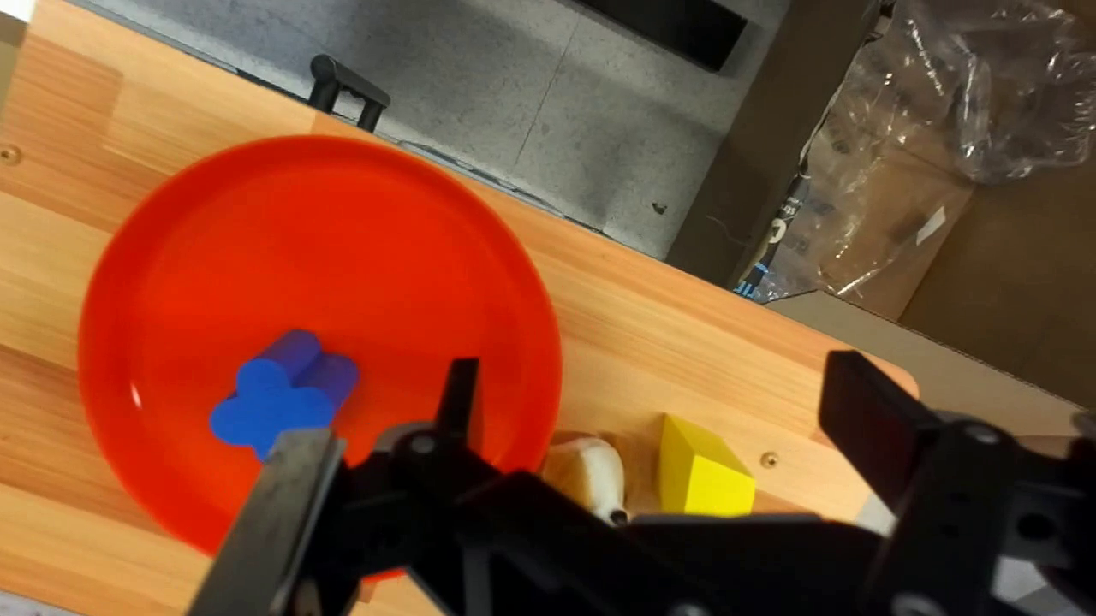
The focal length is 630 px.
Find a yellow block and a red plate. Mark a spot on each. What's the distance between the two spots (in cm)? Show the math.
Yellow block: at (705, 482), depth ≈ 25.2 cm
Red plate: at (313, 233), depth ≈ 24.9 cm
Offset across the image ≈ 18.5 cm
Depth offset = 25.2 - 24.9 = 0.3 cm
Straight-line distance = √(offset across the image² + depth offset²) = √(18.5² + 0.3²) = 18.5 cm
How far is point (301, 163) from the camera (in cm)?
24.1
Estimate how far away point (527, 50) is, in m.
0.827
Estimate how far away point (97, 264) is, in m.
0.229
